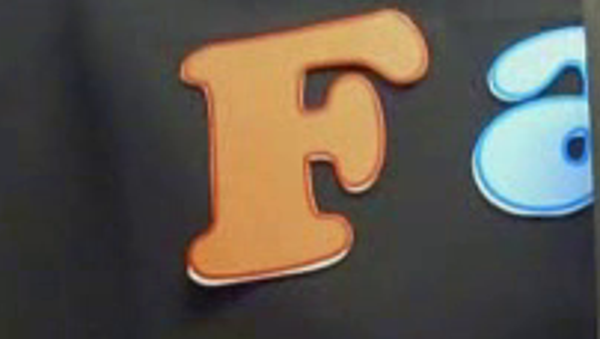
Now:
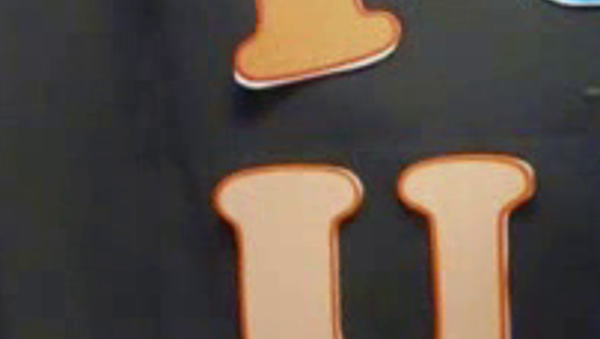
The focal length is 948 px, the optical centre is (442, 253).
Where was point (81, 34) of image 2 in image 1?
[37, 209]
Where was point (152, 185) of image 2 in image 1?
out of view
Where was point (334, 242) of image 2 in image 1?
out of view
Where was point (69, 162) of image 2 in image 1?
[20, 336]
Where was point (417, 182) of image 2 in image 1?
out of view
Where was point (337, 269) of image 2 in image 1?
out of view
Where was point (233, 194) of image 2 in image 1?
out of view
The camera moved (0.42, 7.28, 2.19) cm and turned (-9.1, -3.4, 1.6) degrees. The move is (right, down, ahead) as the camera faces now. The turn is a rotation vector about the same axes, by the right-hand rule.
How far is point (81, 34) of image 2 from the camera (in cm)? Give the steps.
Match in image 1: (37, 209)
Lens distortion: too large to triangulate
Depth by eye ~ 97.0 cm
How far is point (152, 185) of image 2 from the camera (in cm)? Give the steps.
Match in image 1: out of view, so can't triangulate
Depth by eye ~ 96.9 cm
